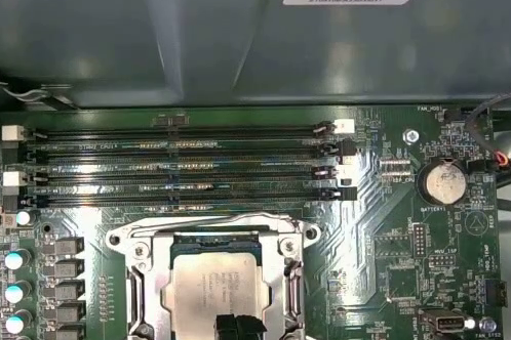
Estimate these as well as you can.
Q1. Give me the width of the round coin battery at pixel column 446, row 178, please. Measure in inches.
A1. 0.9 in

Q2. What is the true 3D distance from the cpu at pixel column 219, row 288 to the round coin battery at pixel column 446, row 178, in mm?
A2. 122 mm

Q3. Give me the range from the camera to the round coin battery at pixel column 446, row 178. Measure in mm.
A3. 196 mm

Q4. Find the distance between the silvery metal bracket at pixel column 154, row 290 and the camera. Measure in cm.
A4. 18.7 cm

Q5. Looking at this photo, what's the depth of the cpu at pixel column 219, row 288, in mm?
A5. 187 mm

